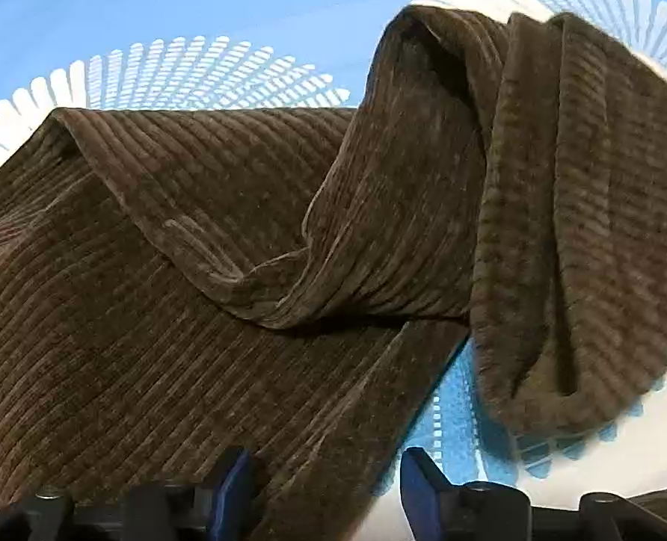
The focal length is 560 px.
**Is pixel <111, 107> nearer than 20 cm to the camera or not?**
Nope.

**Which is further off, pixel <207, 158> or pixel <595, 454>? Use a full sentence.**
Between pixel <595, 454> and pixel <207, 158>, the one that lies farther from the camera is pixel <207, 158>.

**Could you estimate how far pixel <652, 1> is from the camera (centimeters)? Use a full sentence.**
The z-distance from the camera to pixel <652, 1> is 31.6 cm.

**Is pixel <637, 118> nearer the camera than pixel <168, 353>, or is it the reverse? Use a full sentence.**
Looking at pixel <637, 118> and pixel <168, 353>, the camera sits closer to pixel <637, 118>.

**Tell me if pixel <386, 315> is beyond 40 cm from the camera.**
Nope.

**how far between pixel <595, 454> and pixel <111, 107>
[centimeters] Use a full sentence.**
Measured in 3D, the distance from pixel <595, 454> to pixel <111, 107> is 28.3 cm.

